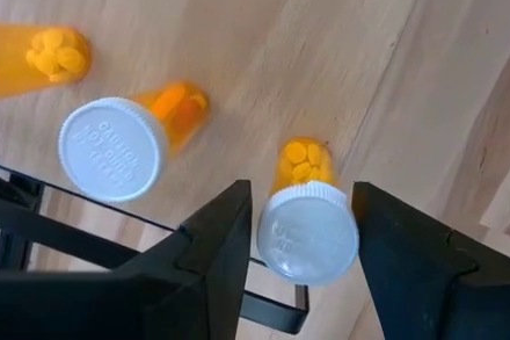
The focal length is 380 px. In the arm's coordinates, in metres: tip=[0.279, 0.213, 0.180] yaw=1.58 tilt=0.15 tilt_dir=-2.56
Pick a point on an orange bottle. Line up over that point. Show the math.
Orange bottle: at (306, 221)
Spot straight below the gripper: (309, 200)
Error right in the picture ≈ -0.001 m
Error up in the picture ≈ 0.004 m
Picture right, in the arm's axes = (cos(yaw), sin(yaw)) = (cos(1.58), sin(1.58)) = (-0.009, 1.000)
Picture up, in the arm's axes = (-sin(yaw), cos(yaw)) = (-1.000, -0.009)
Move = error right × picture right + error up × picture up = -0.001 × (-0.009, 1.000) + 0.004 × (-1.000, -0.009) = (-0.004, -0.001) m
Target = tip + move = (0.279, 0.213) + (-0.004, -0.001) = (0.275, 0.212) m
Length of the move = √((-0.004)² + (-0.001)²) = 0.004 m
Lined up to begin with (within 0.02 m)? 0.004 < 0.02, so yes
